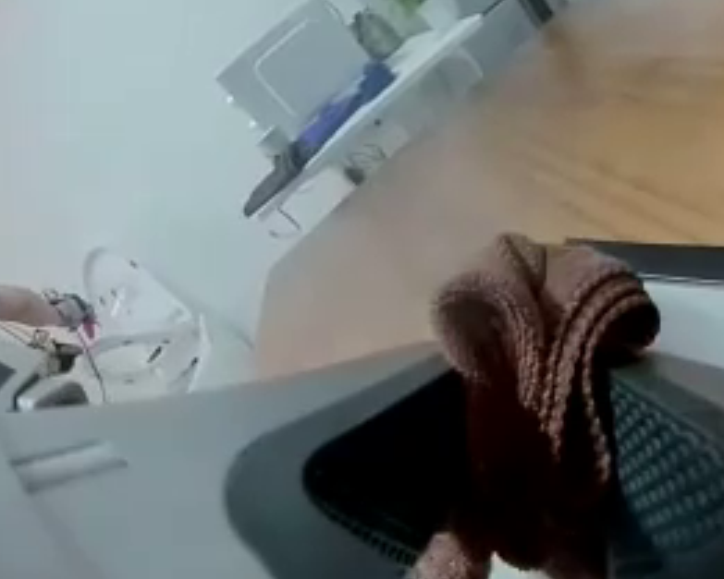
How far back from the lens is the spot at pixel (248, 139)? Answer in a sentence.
That's 181.3 centimetres.
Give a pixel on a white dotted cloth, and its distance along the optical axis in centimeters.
This photo doesn't show any white dotted cloth.
